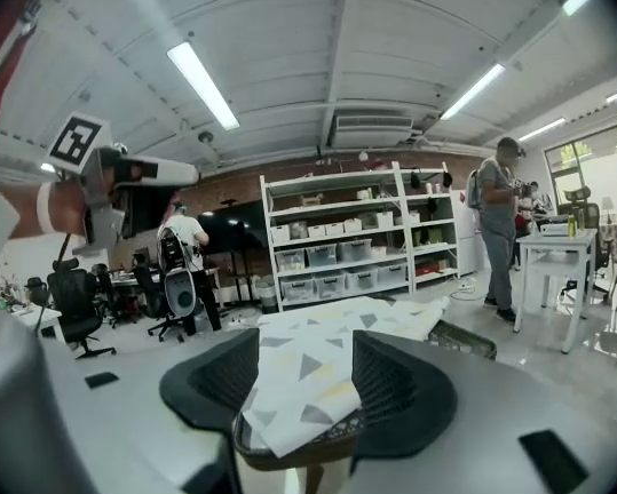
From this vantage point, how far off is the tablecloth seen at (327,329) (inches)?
~22.9 inches
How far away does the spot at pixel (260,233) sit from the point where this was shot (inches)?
~99.6 inches
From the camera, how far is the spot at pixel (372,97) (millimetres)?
~1949 millimetres
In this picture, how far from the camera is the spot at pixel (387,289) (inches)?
~103.1 inches
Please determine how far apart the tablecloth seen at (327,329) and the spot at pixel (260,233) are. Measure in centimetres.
~215.8 centimetres
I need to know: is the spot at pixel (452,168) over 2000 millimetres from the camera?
Yes
